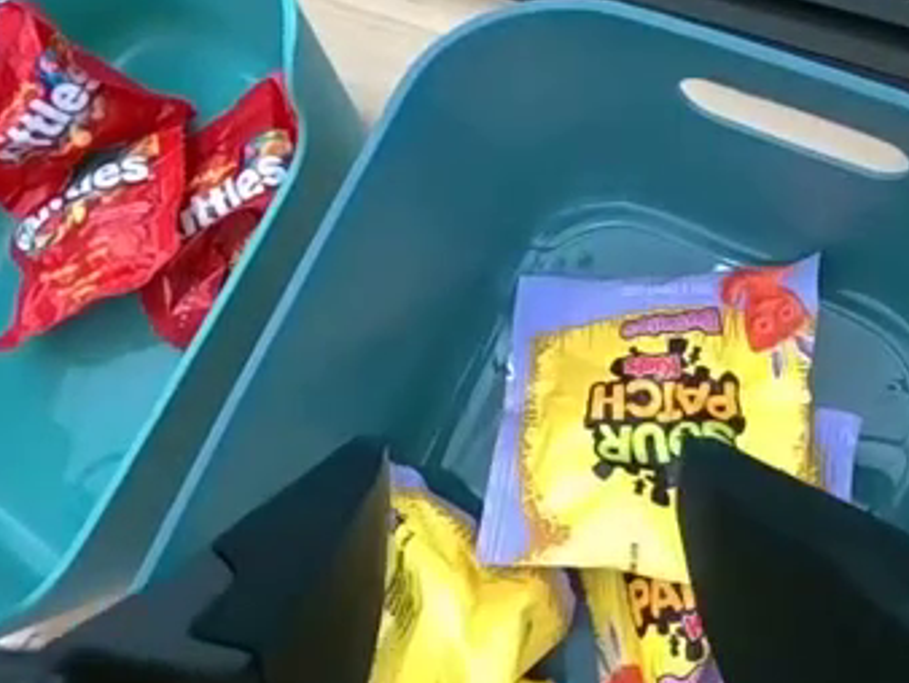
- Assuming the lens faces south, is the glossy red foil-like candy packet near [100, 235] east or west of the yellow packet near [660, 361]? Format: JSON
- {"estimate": "east"}
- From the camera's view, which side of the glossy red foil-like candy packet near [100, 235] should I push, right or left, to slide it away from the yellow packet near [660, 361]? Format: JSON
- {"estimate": "right"}
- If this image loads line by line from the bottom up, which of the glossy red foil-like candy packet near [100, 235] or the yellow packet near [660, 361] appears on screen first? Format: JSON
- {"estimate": "the yellow packet"}
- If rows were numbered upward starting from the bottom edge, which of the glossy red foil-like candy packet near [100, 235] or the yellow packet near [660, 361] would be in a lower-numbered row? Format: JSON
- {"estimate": "the yellow packet"}
